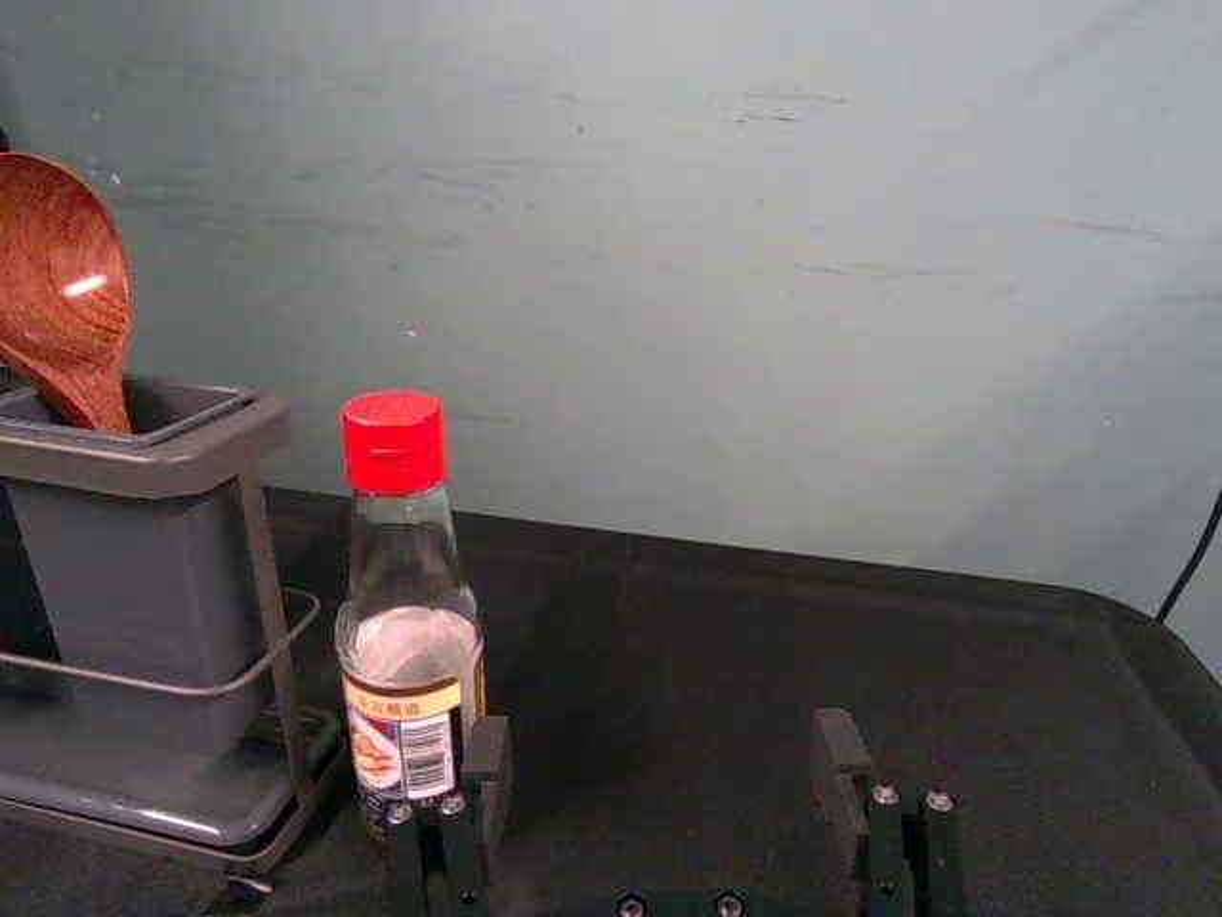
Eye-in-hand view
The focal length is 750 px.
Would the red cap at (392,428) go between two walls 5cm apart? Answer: Yes.
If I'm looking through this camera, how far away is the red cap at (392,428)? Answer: 20.9cm.
